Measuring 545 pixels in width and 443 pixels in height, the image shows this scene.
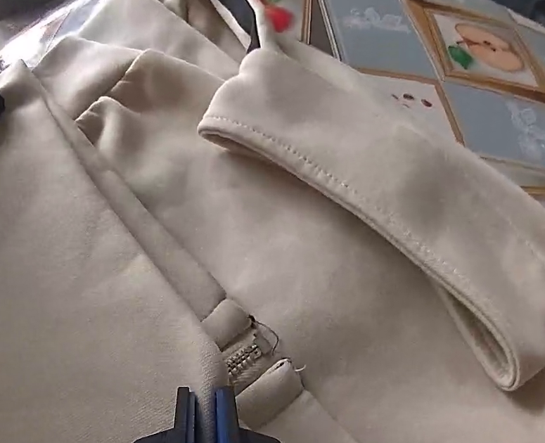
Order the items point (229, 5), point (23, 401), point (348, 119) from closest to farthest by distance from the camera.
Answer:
1. point (23, 401)
2. point (348, 119)
3. point (229, 5)

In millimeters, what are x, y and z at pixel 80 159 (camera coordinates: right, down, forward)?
(-82, -29, 174)

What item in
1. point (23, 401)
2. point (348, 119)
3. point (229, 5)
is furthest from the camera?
point (229, 5)

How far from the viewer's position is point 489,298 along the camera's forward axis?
5.99 inches

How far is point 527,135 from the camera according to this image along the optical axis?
0.886 feet

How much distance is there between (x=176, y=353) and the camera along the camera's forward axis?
0.127 m

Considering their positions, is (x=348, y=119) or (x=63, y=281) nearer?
(x=63, y=281)

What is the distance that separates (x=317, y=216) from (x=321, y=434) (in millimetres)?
93

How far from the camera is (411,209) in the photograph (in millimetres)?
171

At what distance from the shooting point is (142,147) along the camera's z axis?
7.84 inches

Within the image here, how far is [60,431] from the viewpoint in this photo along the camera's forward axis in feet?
0.378

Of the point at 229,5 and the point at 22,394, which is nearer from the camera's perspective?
the point at 22,394

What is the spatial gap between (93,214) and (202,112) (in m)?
0.086

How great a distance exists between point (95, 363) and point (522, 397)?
169mm

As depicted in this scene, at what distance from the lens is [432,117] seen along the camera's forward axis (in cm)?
26.0

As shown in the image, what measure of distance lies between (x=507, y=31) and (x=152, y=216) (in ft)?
1.322

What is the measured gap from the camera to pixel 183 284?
0.154m

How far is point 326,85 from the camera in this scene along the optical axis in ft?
0.666

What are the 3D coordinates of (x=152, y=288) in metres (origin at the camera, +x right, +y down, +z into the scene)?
(-0.040, 0.022, 0.140)

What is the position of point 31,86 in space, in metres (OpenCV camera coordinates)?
(-0.125, -0.079, 0.200)

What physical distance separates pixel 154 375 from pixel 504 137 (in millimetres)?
264

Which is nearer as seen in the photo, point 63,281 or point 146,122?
point 63,281

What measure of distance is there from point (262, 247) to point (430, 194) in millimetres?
75
